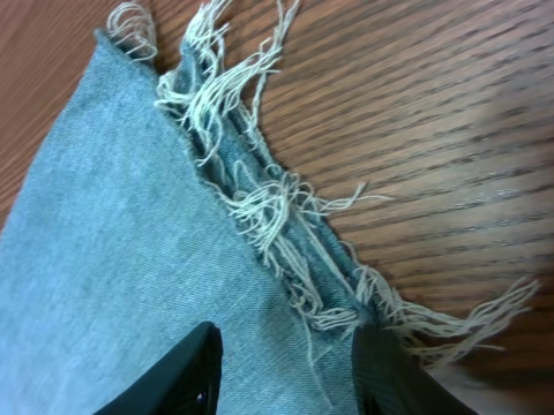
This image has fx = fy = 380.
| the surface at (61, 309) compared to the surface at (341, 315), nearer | surface at (341, 315) |
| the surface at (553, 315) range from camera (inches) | 3.1 |
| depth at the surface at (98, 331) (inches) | 7.2 |
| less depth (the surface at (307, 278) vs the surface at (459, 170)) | surface at (459, 170) |
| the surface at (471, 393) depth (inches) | 3.6 |
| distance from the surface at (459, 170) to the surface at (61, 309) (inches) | 8.2 |
